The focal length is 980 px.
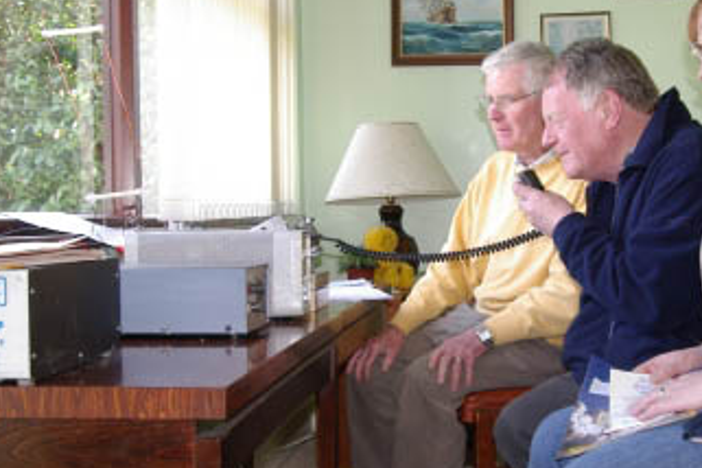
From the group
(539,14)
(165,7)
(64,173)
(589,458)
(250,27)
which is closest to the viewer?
(589,458)

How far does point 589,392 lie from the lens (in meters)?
1.52

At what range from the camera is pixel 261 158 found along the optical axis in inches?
135

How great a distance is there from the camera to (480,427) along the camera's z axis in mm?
2222

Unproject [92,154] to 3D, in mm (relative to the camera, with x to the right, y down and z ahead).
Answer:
(-606, -188, 2443)

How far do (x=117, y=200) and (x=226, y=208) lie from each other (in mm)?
311

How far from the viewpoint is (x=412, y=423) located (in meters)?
2.34

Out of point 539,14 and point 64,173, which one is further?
point 539,14

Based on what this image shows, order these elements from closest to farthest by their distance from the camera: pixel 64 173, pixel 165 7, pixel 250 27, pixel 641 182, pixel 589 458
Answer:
1. pixel 589 458
2. pixel 641 182
3. pixel 64 173
4. pixel 165 7
5. pixel 250 27

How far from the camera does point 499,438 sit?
209 centimetres

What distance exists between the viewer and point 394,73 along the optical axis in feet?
13.3

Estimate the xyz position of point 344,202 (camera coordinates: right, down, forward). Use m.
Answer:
(-0.02, -0.13, 4.00)

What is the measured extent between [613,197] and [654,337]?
332 mm

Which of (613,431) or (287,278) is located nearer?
(613,431)

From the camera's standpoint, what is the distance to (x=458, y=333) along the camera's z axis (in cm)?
257

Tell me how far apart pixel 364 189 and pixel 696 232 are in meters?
2.12

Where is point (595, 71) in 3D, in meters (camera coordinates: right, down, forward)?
(0.44, -0.29, 1.72)

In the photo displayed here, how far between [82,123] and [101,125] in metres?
0.10

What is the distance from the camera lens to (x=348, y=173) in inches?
142

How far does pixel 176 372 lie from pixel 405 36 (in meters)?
3.05

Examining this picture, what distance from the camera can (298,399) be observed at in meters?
1.43

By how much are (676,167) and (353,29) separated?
271 centimetres

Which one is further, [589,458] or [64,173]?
[64,173]
